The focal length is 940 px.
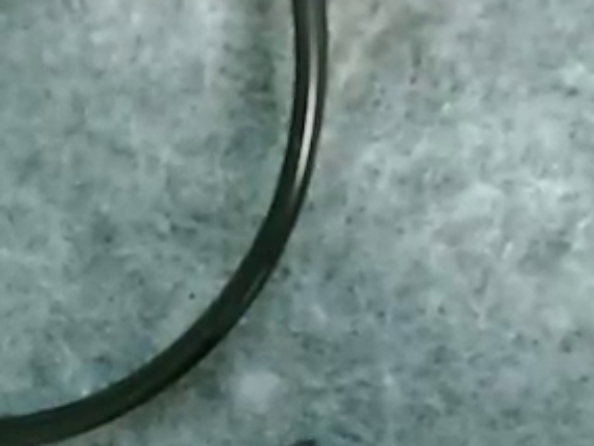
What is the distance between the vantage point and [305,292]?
0.408ft

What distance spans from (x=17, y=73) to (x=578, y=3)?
0.232 feet

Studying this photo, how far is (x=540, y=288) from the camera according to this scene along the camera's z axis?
119 mm

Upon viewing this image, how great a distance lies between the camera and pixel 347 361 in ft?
0.407

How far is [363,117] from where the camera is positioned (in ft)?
0.396

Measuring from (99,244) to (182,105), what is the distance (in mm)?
22

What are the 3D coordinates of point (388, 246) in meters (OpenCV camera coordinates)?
(0.012, 0.003, 0.122)

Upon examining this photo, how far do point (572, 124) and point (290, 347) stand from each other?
46mm

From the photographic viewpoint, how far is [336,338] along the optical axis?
124mm

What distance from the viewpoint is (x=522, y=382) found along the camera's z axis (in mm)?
121

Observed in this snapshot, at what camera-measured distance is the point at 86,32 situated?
4.91 inches

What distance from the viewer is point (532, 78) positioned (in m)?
0.117

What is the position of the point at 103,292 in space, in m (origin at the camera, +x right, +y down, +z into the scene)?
(-0.026, 0.010, 0.129)

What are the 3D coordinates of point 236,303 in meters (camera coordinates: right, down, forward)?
(-0.008, 0.010, 0.118)

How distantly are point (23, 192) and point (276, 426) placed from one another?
4.6 cm

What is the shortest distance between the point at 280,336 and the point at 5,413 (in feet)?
0.135

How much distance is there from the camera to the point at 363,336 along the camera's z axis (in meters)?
0.123

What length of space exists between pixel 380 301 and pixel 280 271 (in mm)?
14
